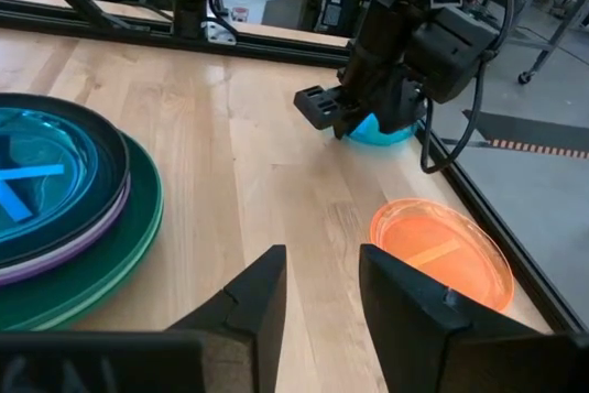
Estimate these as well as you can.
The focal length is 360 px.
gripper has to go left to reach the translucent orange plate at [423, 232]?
No.
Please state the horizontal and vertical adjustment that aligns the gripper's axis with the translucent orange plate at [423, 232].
Right: 0.149 m / down: 0.128 m.
